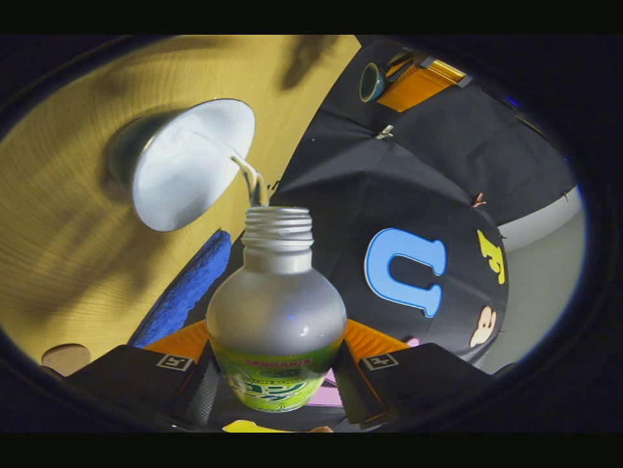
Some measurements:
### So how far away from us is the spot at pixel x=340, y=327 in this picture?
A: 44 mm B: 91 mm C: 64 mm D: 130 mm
B

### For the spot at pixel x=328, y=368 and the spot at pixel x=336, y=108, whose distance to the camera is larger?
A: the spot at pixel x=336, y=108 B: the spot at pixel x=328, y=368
A

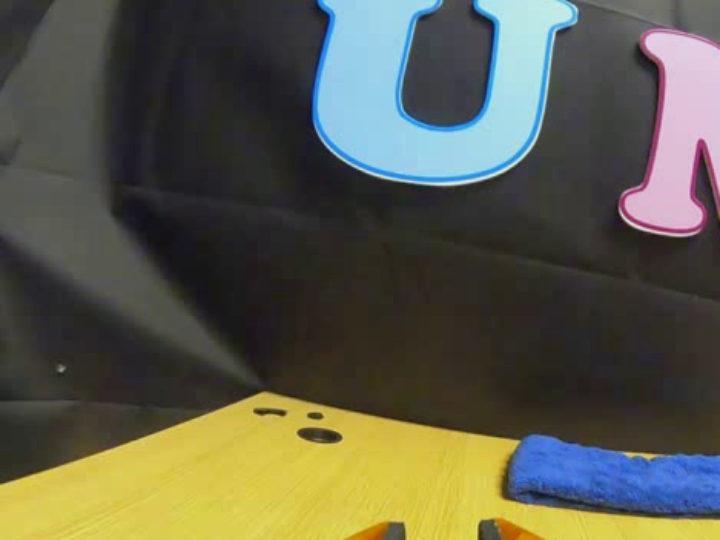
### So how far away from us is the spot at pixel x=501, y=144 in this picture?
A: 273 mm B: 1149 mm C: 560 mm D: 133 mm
C

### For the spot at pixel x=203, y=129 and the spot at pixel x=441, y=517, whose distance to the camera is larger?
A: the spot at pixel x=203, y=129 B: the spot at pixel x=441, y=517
A

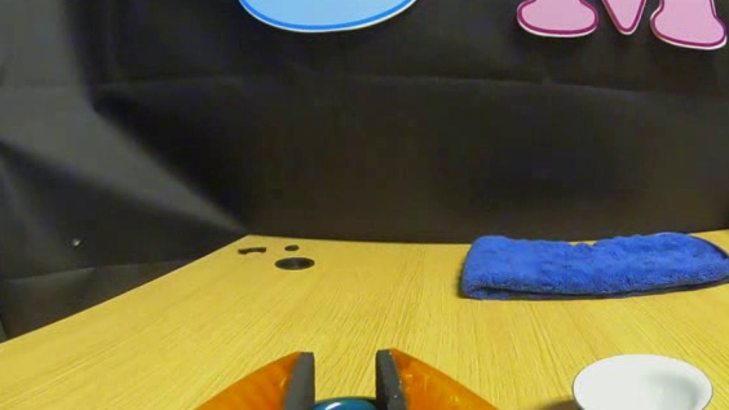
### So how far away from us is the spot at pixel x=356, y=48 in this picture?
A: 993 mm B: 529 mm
B

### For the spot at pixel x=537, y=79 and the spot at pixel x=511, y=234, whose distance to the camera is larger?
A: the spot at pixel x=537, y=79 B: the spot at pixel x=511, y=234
B

